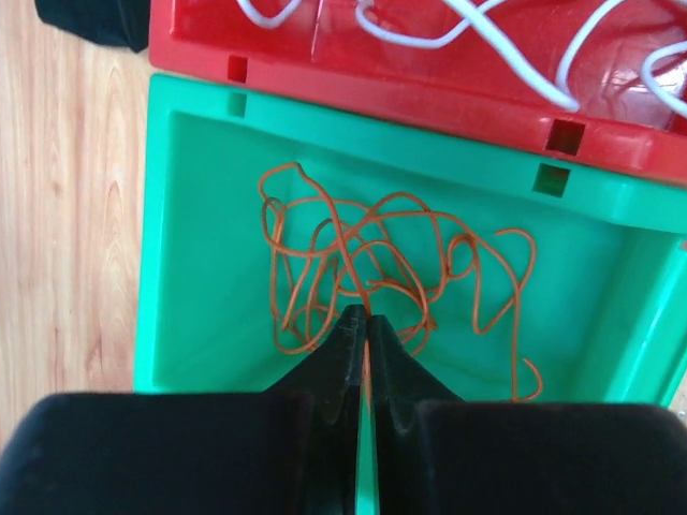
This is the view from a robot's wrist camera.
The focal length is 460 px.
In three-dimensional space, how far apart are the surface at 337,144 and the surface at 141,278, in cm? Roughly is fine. About 9 cm
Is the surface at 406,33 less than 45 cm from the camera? Yes
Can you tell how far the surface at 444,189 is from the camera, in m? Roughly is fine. About 0.19 m
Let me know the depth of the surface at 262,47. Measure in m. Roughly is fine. About 0.17 m
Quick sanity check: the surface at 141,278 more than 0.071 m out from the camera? Yes
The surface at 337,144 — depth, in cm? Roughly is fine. About 12 cm
